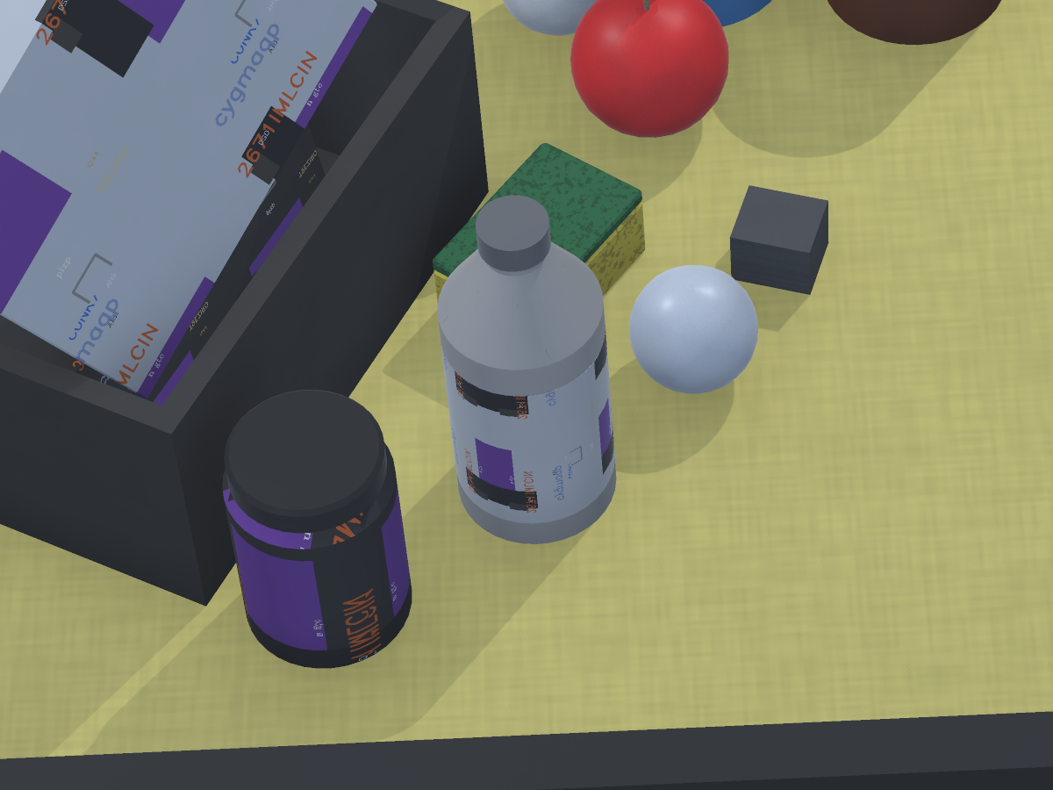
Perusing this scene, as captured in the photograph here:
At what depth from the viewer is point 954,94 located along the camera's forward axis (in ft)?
6.59

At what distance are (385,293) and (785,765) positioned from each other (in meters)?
0.65

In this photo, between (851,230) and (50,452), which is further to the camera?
(851,230)

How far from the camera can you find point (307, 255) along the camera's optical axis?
182.3cm

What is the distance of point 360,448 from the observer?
69.25 inches

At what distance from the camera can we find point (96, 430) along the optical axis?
178.5 centimetres

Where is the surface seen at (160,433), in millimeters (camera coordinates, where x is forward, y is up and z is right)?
(1762, -16, -150)

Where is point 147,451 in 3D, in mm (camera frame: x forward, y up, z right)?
(1777, -23, -156)

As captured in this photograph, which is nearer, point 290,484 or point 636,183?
point 290,484

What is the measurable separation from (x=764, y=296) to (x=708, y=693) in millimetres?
218

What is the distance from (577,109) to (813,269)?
0.16 metres

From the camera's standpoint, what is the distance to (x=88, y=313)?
1764mm

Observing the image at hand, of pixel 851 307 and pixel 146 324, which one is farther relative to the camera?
pixel 851 307

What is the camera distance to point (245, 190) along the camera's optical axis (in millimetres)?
1799

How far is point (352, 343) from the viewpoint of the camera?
74.85 inches

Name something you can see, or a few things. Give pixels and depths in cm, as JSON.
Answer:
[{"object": "jar", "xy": [317, 529], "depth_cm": 174.9}, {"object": "bottle", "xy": [527, 380], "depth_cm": 177.4}]

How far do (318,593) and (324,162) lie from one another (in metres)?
0.29

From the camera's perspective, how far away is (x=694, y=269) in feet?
6.18
